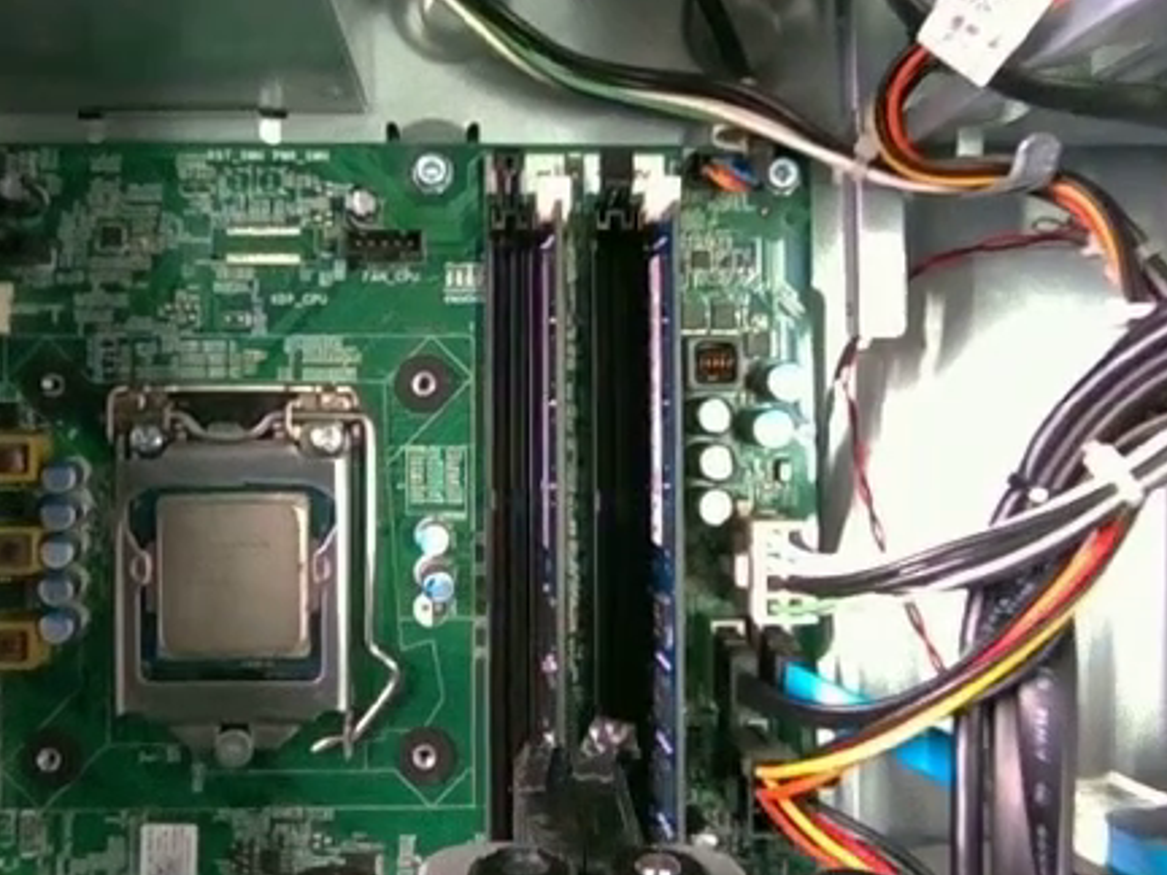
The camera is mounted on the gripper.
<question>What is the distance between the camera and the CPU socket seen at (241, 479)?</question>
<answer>21.2 cm</answer>
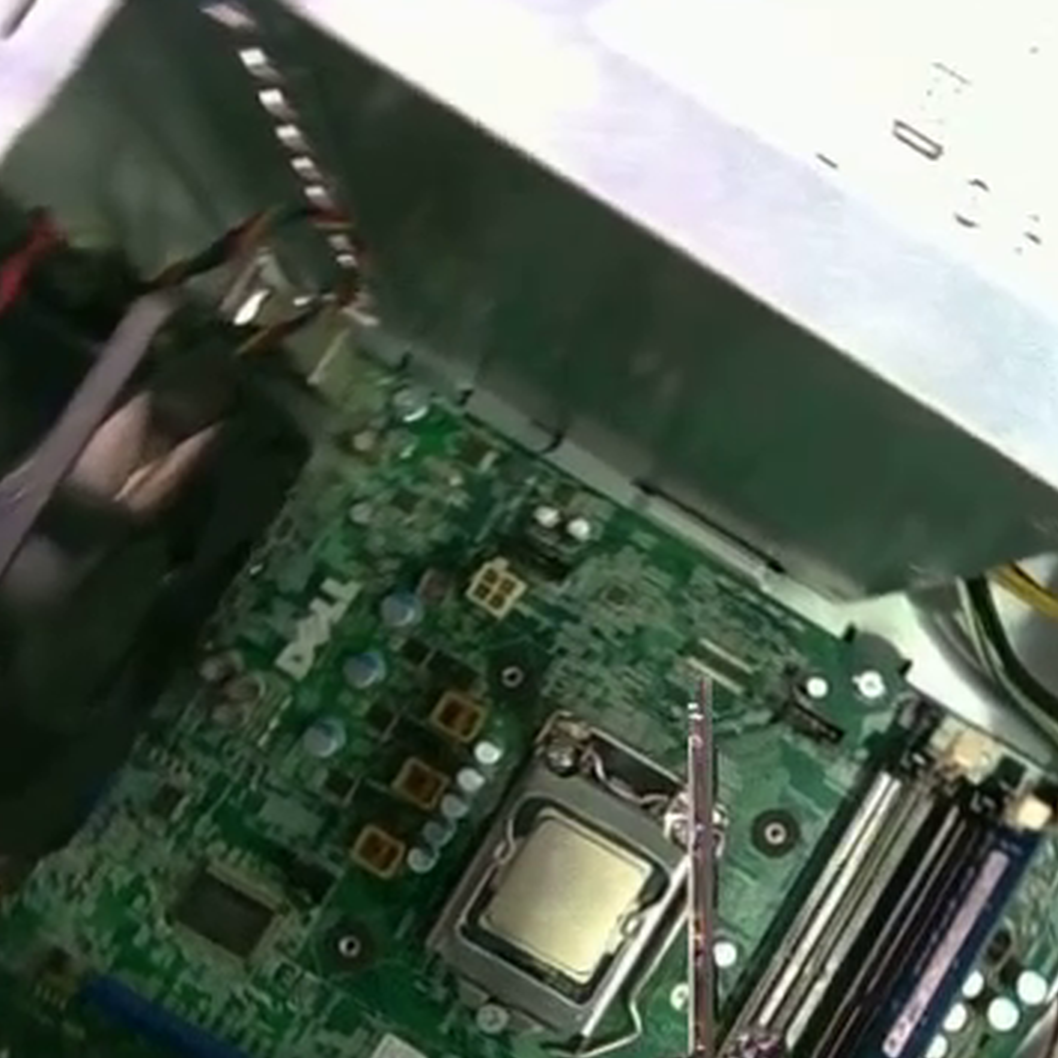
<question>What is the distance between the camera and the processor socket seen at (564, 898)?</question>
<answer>28.0 cm</answer>
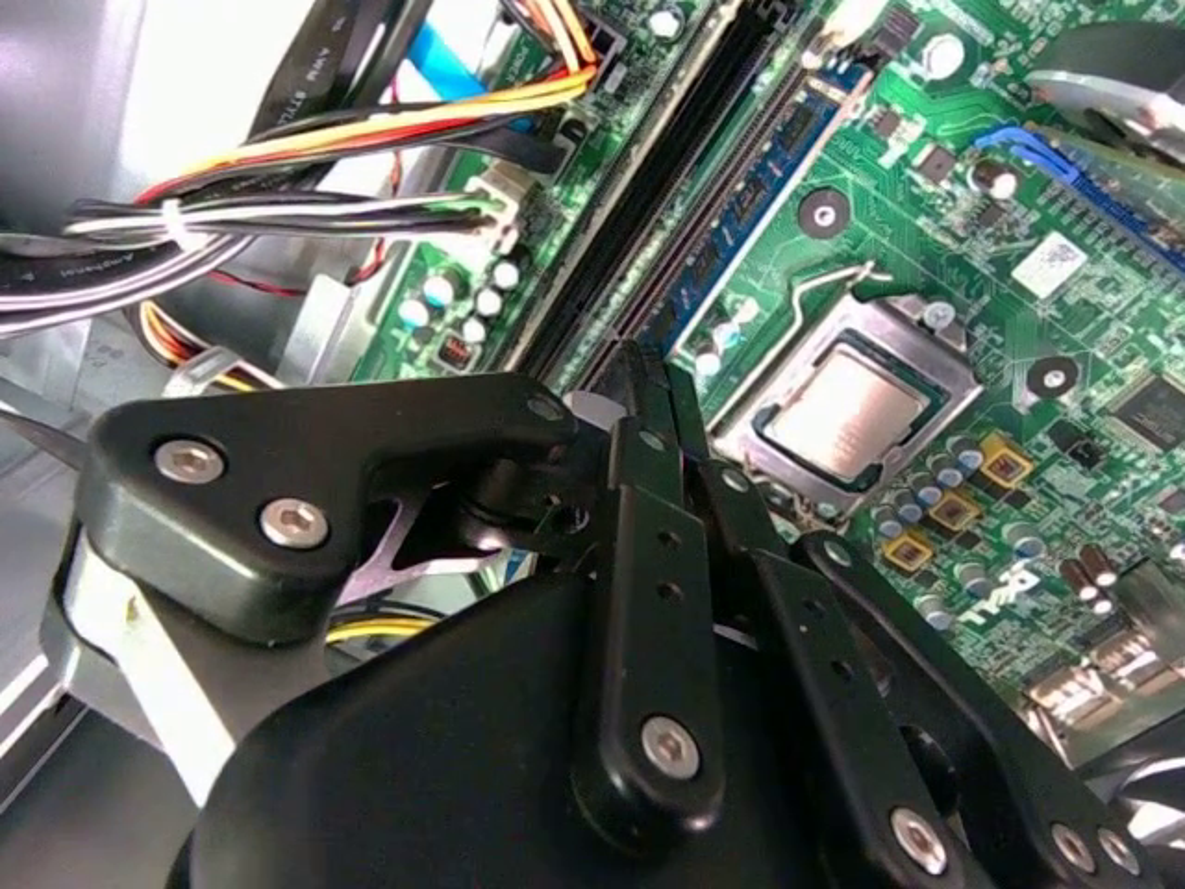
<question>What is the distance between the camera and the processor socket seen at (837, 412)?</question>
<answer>19.3 cm</answer>
